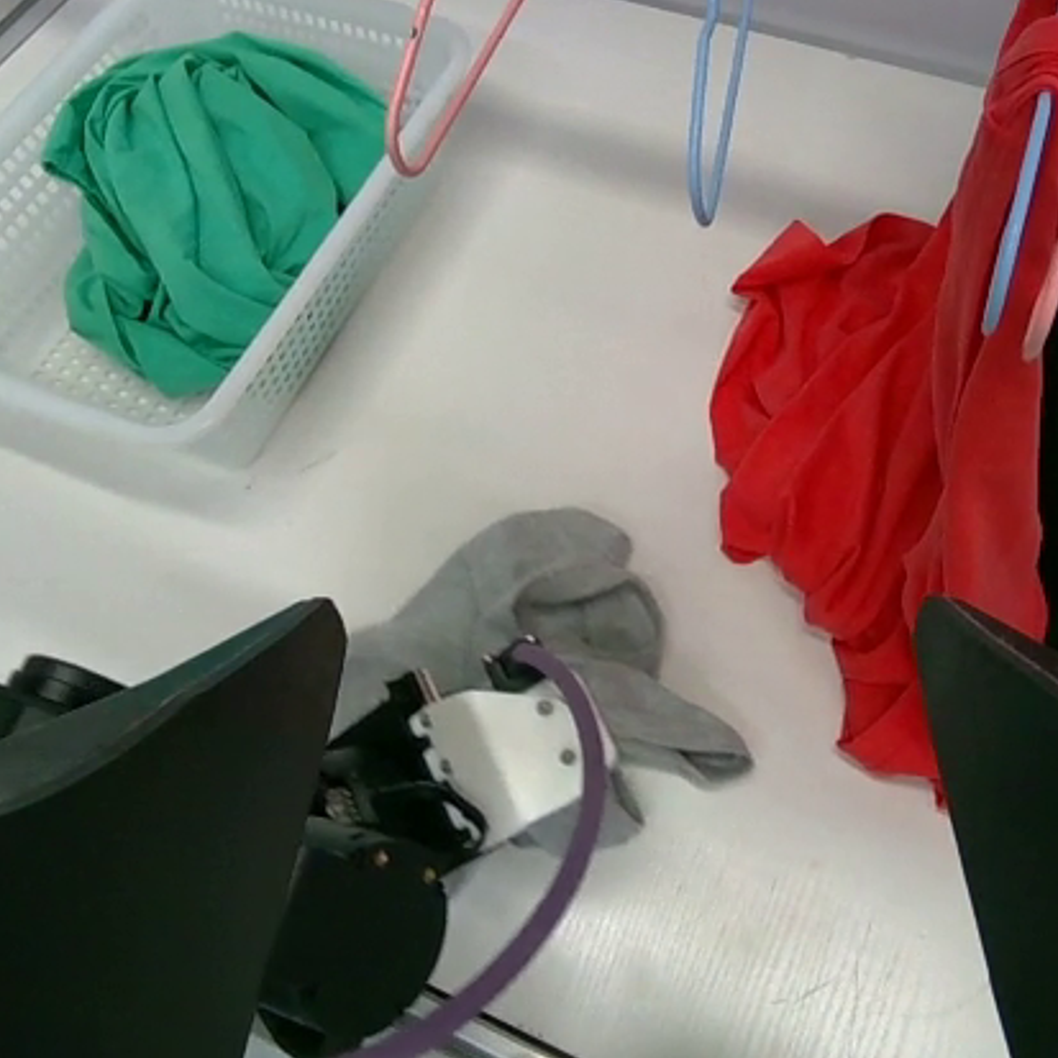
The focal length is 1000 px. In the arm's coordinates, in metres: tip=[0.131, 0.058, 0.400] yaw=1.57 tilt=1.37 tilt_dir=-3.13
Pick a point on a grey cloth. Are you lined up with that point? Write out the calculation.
Grey cloth: pixel (541, 572)
Spot straight below the gripper: (664, 909)
Gap right in the image ≈ -0.059 m
Gap up in the image ≈ 0.152 m
Image right, in the arm's axes = (cos(yaw), sin(yaw)) = (cos(1.57), sin(1.57)) = (0.001, 1.000)
Image up, in the arm's axes = (-sin(yaw), cos(yaw)) = (-1.000, 0.001)
Move = gap right · image right + gap up · image up = -0.059 · (0.001, 1.000) + 0.152 · (-1.000, 0.001) = (-0.152, -0.059) m
Goal = tip + move = (0.131, 0.058) + (-0.152, -0.059) = (-0.021, -0.001) m
Length of the move = √((-0.152)² + (-0.059)²) = 0.163 m
Lined up (within 0.02 m)? 0.163 ≥ 0.02, so no
